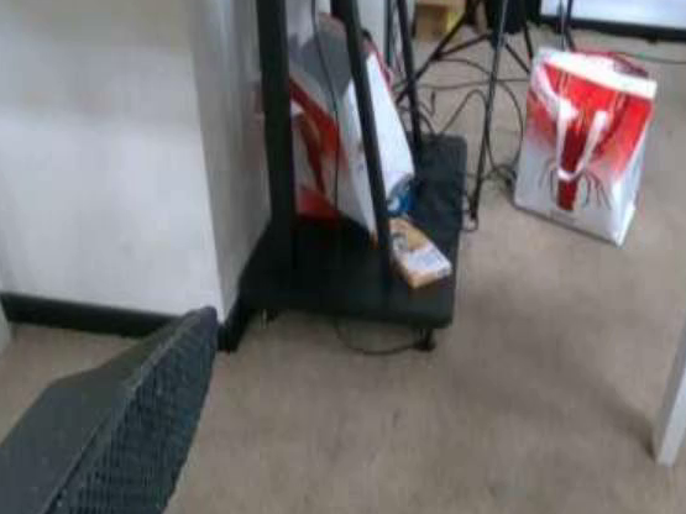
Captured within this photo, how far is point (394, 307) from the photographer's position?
1142 mm

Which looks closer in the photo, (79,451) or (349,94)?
(79,451)

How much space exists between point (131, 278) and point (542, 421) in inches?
30.51

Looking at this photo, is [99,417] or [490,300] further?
[490,300]

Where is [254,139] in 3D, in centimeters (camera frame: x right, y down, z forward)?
(-17.1, -17.3, 123.2)

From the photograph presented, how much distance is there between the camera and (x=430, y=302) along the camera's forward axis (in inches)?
45.26

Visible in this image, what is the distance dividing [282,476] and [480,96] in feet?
4.72

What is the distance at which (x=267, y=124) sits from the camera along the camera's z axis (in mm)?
1110

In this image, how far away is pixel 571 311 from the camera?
1.24 meters

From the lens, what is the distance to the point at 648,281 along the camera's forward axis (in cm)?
132.5

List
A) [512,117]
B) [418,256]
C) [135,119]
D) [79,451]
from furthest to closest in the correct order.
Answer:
[512,117], [418,256], [135,119], [79,451]

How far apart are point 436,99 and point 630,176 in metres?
0.79

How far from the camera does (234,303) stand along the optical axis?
1.18 m

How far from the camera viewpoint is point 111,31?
3.192ft

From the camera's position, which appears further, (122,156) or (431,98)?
(431,98)

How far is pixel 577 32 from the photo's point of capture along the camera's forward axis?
2.74 meters

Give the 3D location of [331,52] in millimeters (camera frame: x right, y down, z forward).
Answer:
(-16, -294, 1184)

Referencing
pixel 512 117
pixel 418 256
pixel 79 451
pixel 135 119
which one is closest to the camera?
pixel 79 451

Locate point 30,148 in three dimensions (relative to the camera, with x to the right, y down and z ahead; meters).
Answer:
(-0.525, -0.135, 1.088)

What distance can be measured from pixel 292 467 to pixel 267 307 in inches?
11.80

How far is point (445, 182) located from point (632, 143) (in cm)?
44.2

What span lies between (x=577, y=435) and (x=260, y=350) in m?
0.60

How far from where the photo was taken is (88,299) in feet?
3.93
